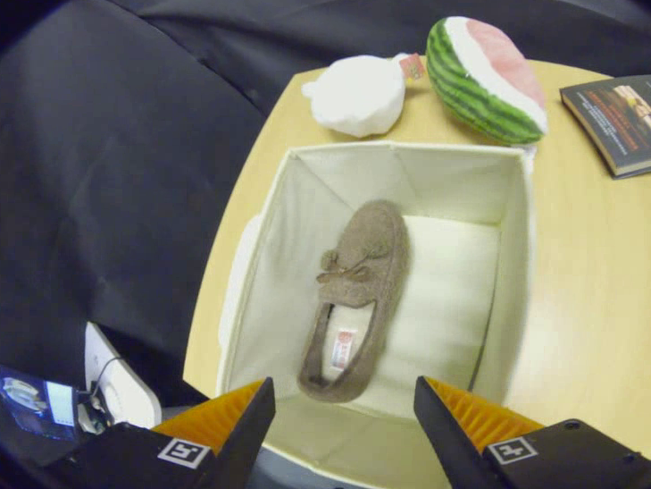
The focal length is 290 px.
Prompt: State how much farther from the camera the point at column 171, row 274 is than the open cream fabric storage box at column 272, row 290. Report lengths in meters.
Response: 0.684 m.

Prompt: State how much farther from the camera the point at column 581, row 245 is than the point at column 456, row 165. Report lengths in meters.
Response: 0.038 m.

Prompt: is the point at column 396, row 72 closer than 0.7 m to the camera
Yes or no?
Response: Yes.

